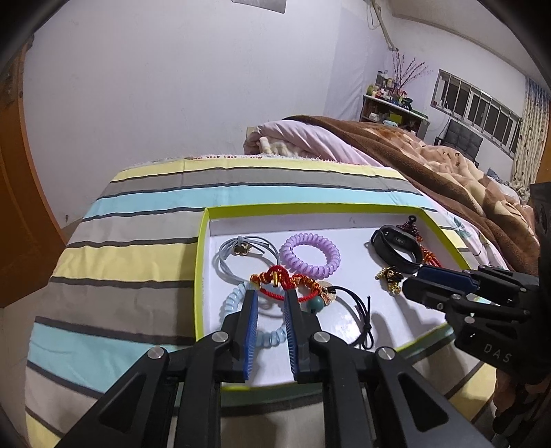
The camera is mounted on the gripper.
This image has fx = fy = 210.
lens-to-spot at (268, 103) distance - 1.22 m
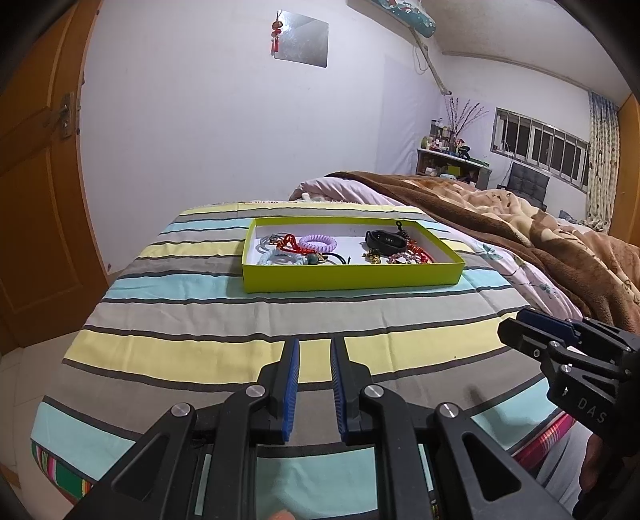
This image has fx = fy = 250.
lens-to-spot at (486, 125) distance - 1.78 m
